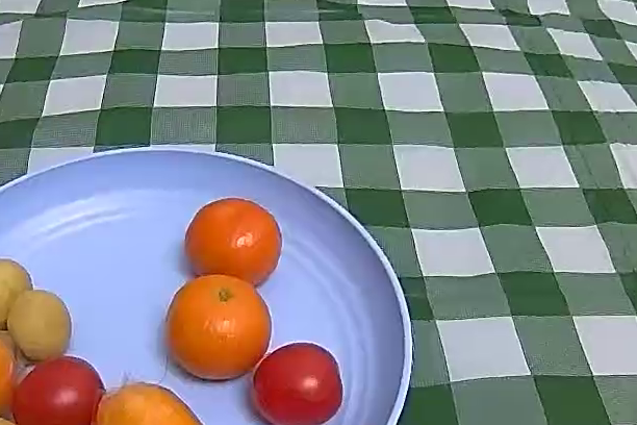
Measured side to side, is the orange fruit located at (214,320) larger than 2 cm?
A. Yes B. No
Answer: A
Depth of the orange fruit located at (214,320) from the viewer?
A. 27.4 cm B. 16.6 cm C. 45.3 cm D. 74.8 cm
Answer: A
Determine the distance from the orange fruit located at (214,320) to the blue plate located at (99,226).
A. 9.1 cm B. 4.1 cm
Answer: A
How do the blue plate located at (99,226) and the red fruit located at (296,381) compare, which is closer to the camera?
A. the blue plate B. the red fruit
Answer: B
